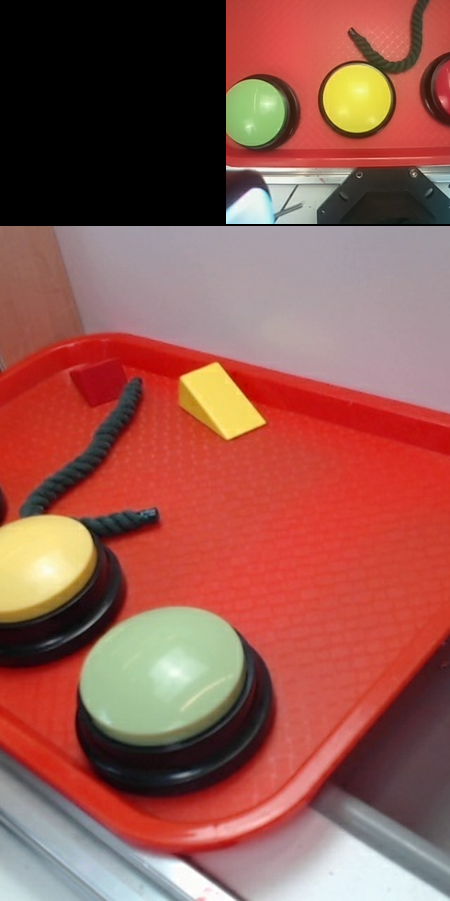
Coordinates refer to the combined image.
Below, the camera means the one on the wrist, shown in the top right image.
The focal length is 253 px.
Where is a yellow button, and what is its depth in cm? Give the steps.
Pixel: (357, 98)
Endpoints: (330, 73), (382, 125)
Size in pixels = √((382 − 330)² + (125 − 73)²) = 74 px
Real size ≈ 7.8 cm
Distance from the camera = focal length × real size / size in pixels = 253 × 7.8 / 74 = 26.7 cm
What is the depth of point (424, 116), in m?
0.296
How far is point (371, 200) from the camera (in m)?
0.244
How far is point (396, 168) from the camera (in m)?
0.276
